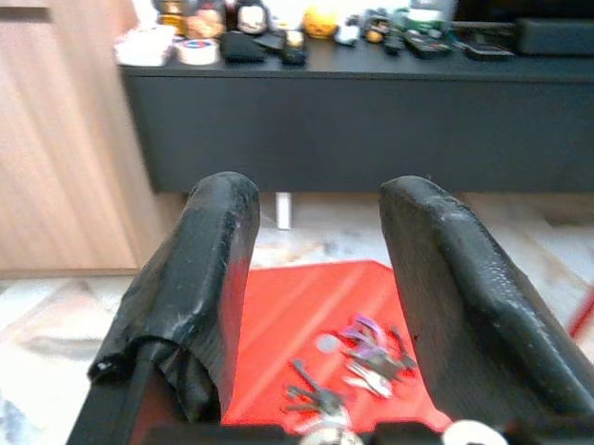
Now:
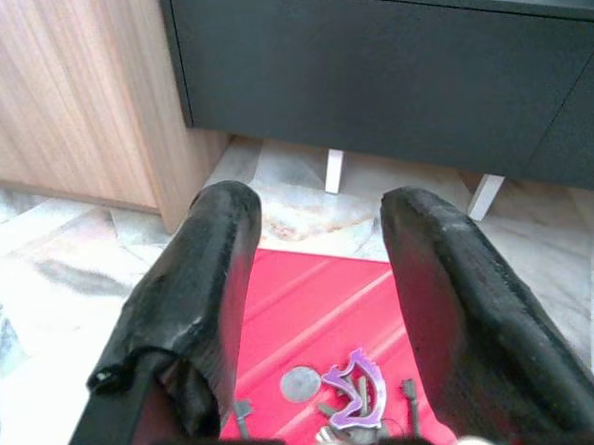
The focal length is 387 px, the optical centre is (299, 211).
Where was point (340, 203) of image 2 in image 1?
[294, 236]
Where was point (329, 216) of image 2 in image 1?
[286, 249]
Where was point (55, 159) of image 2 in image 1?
[34, 240]
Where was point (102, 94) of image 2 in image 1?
[87, 176]
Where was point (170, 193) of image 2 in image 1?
[147, 253]
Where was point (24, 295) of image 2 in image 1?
[19, 375]
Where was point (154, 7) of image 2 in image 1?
[122, 99]
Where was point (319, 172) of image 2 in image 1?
[270, 214]
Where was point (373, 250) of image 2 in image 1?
hidden
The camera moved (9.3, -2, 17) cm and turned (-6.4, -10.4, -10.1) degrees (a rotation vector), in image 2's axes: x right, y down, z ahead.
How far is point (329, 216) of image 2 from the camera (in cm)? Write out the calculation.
Match in image 1: (286, 249)
Lens distortion: small
Corrected for the turn = (286, 249) rotated by (6.4, 10.4, 10.1) degrees = (354, 209)
Disparity in x = 354 - 329 = 25 px
Pixels from centre = 354 - 299 = 55 px
Depth = (focal length * move right - pixels from centre * move ahead) / disparity = (387 * 9.3 - 55 * 17) / 25 = (3599.1 - 935) / 25 = 2664.1 / 25 = 106.6 cm
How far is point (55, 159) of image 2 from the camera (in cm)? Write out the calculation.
Match in image 1: (34, 240)
Lens distortion: small
Corrected for the turn = (34, 240) rotated by (6.4, 10.4, 10.1) degrees = (128, 159)
Disparity in x = 128 - 55 = 73 px
Pixels from centre = 128 - 299 = -171 px
Depth = (focal length * move right - pixels from centre * move ahead) / disparity = (387 * 9.3 - (-171) * 17) / 73 = (3599.1 - (-2907)) / 73 = 6506.1 / 73 = 89.1 cm
